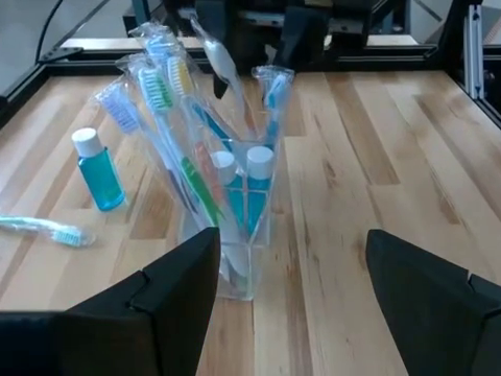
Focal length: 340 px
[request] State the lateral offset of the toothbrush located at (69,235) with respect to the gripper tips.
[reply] The horizontal offset in the image from the tool tip to the toothbrush located at (69,235) is 204 mm left.
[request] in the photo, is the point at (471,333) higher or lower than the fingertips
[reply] In the photo, the point at (471,333) appears lower than the fingertips.
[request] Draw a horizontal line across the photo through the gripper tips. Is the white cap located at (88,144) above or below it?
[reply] In the photo, the white cap located at (88,144) is above the gripper tips.
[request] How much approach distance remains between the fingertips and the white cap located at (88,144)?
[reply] The approach-axis offset between the TCP and the white cap located at (88,144) is 219 mm.
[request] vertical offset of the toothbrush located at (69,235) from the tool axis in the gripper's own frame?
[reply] In the gripper's own frame, the vertical correction needed to align with the toothbrush located at (69,235) is 99 mm down.
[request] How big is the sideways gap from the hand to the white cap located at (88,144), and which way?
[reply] Measured sideways from the fingers, the position of the white cap located at (88,144) is 179 mm left.
